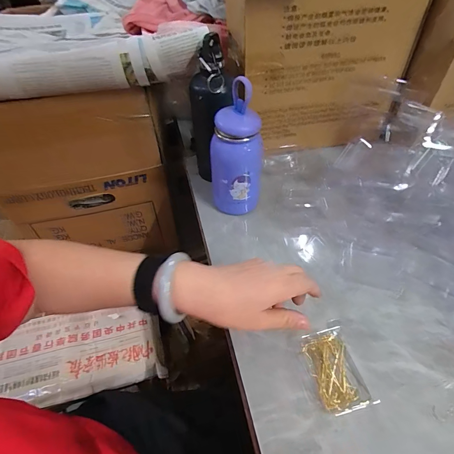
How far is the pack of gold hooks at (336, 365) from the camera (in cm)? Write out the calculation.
Opposite edges: (313, 332), (355, 411)
Real size ≈ 9.4 cm
Size in pixels = √((355 - 313)² + (411 - 332)²) = 89 px
Focal length ≈ 300 px
Distance from the camera = focal length · real size / size in pixels = 300 · 9.4 / 89 = 31.7 cm
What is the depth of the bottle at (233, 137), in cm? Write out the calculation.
Opposite edges: (237, 76), (237, 215)
Real size ≈ 19.5 cm
Size in pixels = 215 - 76 = 139 px
Distance from the camera = focal length · real size / size in pixels = 300 · 19.5 / 139 = 42.1 cm
